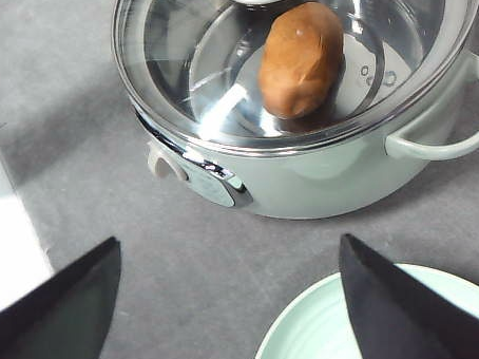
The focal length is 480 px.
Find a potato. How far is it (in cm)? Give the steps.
Pixel: (305, 40)
Endpoints: (288, 118), (315, 2)
Size in pixels = sqrt((315 - 288)^2 + (118 - 2)^2) = 119 px
True size: about 8.9 cm
Distance from the camera = focal length * true size / size in pixels = 480 * 8.9 / 119 = 35.9 cm
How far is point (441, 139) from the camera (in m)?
0.305
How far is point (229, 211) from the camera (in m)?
0.408
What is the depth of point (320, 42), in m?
0.336
